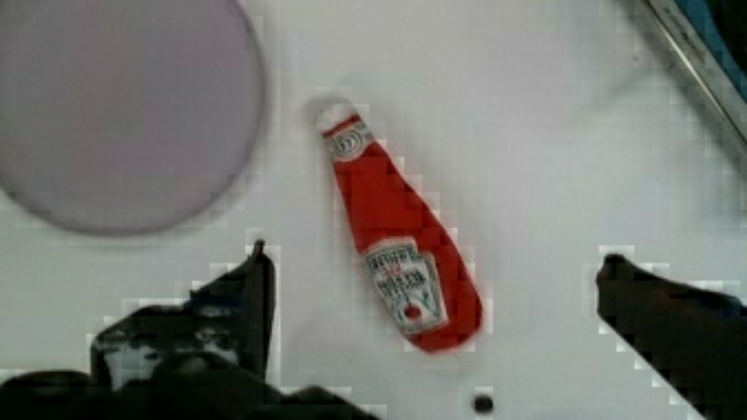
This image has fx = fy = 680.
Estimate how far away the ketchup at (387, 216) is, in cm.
50.7
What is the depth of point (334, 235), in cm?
53.8
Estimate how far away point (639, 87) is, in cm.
54.8
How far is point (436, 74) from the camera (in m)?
0.537
